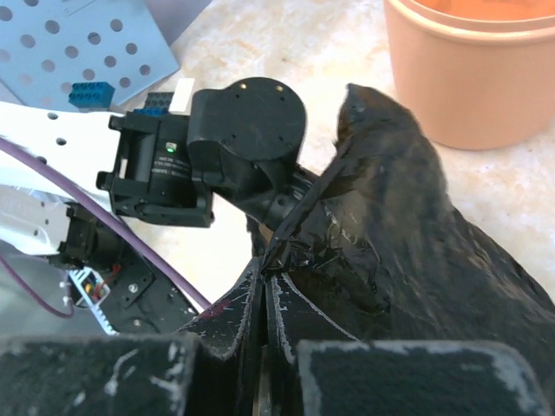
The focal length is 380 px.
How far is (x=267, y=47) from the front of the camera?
0.668m

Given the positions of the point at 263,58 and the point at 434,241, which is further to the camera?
the point at 263,58

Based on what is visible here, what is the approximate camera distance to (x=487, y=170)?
1.592 feet

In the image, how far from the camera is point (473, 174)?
0.490 m

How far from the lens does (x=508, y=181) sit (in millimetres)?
473

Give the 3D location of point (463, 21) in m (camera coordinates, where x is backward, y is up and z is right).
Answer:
(-0.291, 0.146, 0.145)

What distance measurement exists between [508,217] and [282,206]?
13.25 inches

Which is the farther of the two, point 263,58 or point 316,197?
point 263,58

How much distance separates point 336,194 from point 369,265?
3.5 centimetres

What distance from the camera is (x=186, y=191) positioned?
28.1 centimetres

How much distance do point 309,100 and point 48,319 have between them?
0.571 metres

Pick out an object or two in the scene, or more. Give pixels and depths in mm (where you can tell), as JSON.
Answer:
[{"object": "bin", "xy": [506, 69], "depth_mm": 322}, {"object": "glossy bag", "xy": [419, 260]}]

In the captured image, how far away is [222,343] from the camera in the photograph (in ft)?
0.226

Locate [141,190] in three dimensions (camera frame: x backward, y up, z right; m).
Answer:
(-0.269, 0.013, -0.098)

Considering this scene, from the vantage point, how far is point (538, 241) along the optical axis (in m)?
0.442

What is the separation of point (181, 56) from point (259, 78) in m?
0.570

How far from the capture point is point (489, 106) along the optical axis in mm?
382
